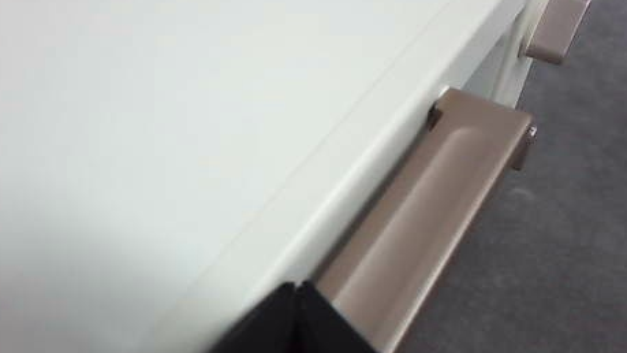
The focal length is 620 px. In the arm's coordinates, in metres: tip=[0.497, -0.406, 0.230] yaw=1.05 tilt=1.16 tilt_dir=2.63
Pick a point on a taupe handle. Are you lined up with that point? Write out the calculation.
Taupe handle: at (384, 272)
Spot straight below the gripper: (300, 327)
Offset right in the picture ≈ 0.019 m
Offset up in the picture ≈ 0.020 m
Picture right, in the arm's axes = (cos(yaw), sin(yaw)) = (cos(1.05), sin(1.05)) = (0.498, 0.867)
Picture up, in the arm's axes = (-sin(yaw), cos(yaw)) = (-0.867, 0.498)
Move = offset right × picture right + offset up × picture up = 0.019 × (0.498, 0.867) + 0.020 × (-0.867, 0.498) = (-0.008, 0.026) m
Goal = tip + move = (0.497, -0.406) + (-0.008, 0.026) = (0.489, -0.380) m
Length of the move = √((-0.008)² + 0.026²) = 0.027 m
Lined up (within 0.02 m)? 0.027 ≥ 0.02, so no
